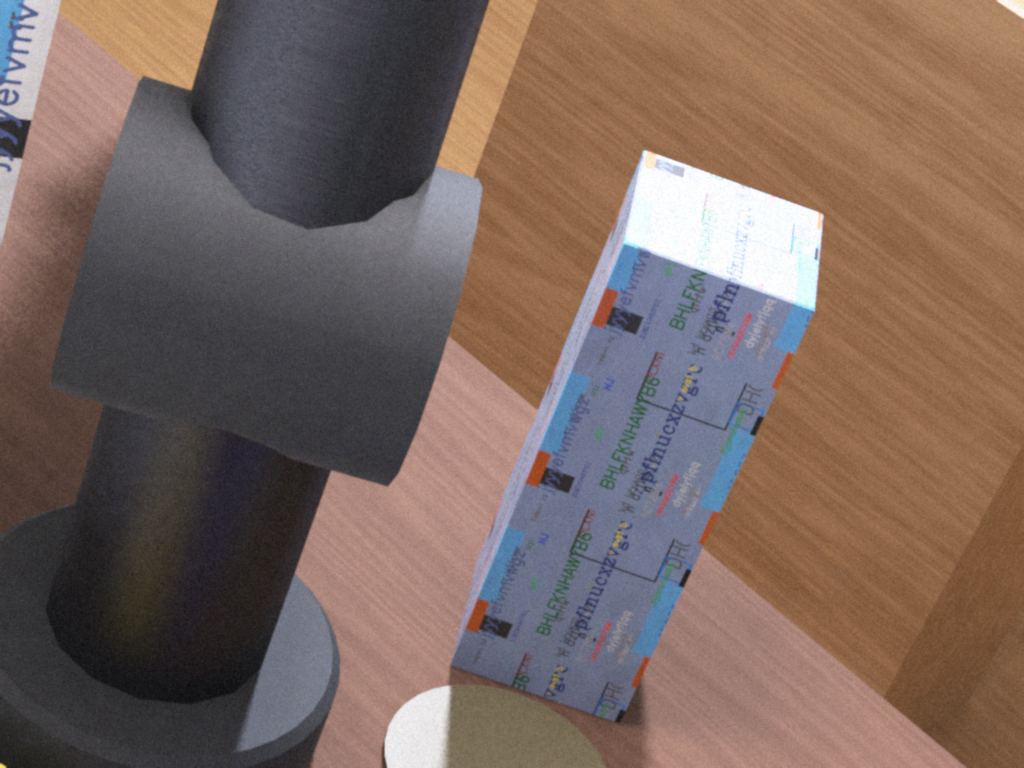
Prompt: For this image, determine the depth of the box at (639,435).
A. 6 inches
B. 11 inches
C. 20 inches
D. 37 inches
Response: D.

Prompt: Between the box at (639,435) and point (547,634), what's the distance?
A. 2 inches
B. 7 inches
C. 1 inch
D. 4 inches
Response: D.

Prompt: Point (166,211) nearer to the lens than point (44,535)?
A. No
B. Yes
Response: B.

